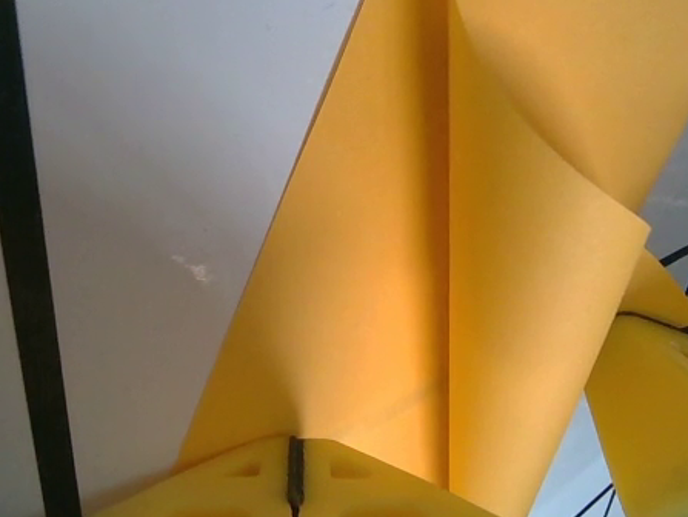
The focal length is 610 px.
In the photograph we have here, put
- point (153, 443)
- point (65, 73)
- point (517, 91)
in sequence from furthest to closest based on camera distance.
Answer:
1. point (517, 91)
2. point (153, 443)
3. point (65, 73)

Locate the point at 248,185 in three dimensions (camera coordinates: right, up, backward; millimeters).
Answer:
(-11, 8, -69)

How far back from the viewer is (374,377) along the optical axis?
0.330 ft

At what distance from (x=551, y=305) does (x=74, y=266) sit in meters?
0.067

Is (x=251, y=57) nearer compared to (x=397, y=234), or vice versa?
(x=251, y=57)

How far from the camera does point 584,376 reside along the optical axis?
0.108m

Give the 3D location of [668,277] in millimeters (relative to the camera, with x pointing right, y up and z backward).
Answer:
(64, -4, -127)

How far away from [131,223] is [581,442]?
173 millimetres

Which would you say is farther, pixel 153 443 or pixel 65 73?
pixel 153 443

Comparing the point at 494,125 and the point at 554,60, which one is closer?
the point at 494,125

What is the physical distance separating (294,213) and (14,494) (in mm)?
45

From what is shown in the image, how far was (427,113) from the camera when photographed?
0.085 meters

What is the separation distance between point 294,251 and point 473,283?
3.0 centimetres

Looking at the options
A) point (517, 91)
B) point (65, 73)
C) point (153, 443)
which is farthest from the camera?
point (517, 91)

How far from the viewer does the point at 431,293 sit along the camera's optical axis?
0.102 meters

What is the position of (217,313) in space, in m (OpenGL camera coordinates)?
(-0.016, -0.007, -0.074)

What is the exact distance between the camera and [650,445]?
0.388 feet

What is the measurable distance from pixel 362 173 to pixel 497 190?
0.73 inches

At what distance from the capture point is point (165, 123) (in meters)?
0.060

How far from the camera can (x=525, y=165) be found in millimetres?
82

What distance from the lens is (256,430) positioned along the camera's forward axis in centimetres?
8.7

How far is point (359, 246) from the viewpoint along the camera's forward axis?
86 mm
